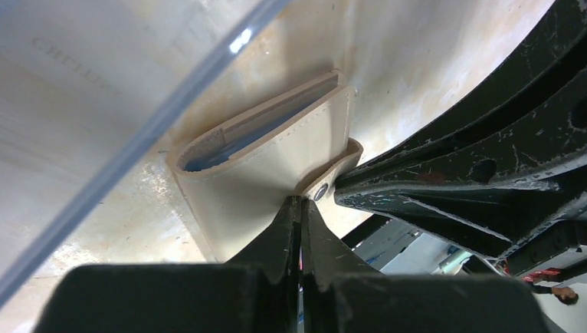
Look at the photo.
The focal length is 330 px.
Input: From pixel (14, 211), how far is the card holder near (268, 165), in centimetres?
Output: About 7.7 centimetres.
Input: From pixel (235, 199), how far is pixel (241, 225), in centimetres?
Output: About 1.9 centimetres.
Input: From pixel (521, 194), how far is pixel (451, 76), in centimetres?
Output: About 11.1 centimetres.
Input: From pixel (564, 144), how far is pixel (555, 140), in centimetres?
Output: About 0.3 centimetres.
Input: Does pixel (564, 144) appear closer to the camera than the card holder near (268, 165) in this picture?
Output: Yes.
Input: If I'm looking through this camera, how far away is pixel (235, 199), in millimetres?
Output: About 124 millimetres.
